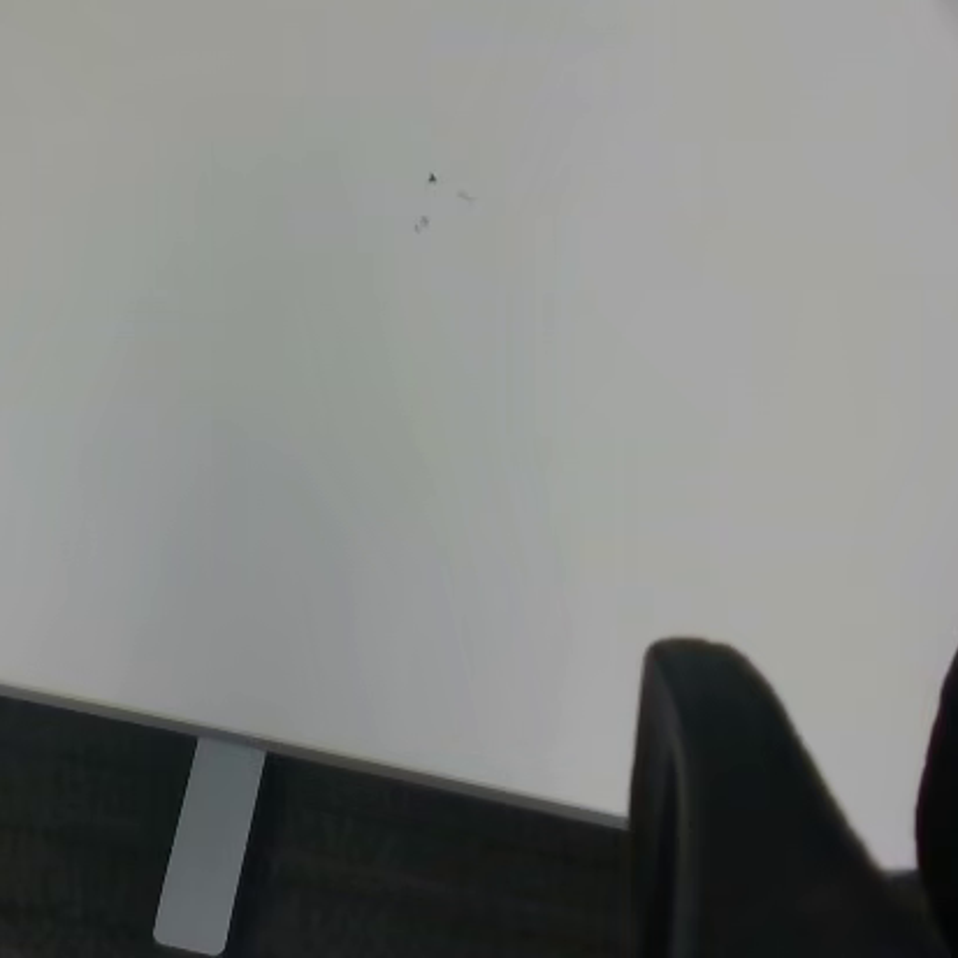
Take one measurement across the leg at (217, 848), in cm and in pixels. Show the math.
True size ≈ 6.5 cm
Endpoints: (175, 839), (241, 853)
Apparent size = √((241 - 175)² + (853 - 839)²) = 67 px
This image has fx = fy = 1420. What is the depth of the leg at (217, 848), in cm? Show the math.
Depth = focal length × true size / apparent size = 1420 × 6.5 / 67 = 137.8 cm
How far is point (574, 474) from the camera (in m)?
0.515
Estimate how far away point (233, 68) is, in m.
0.598
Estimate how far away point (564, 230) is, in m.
0.560
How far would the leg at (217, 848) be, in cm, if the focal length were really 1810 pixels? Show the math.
Depth = focal length × true size / apparent size = 1810 × 6.5 / 67 = 175.6 cm
